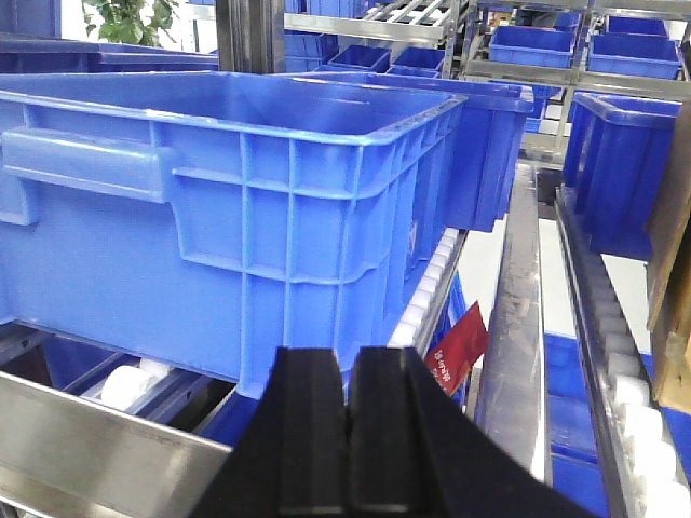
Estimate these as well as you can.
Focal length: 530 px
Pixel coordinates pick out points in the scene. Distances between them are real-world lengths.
Estimate the distance that separates the spot at <430, 253> and the spot at <168, 220>.
It's about 317 mm.
How far from the camera would you say the spot at <430, 253> is?
556 mm, roughly.
Say the depth of the spot at <295, 176>.
Looks like 267 mm.
Of the spot at <168, 220> and the spot at <15, 287>, which lies nearer to the camera?
The spot at <168, 220> is nearer the lens.
Give me the depth of the spot at <176, 151>.
It's 284 mm away.
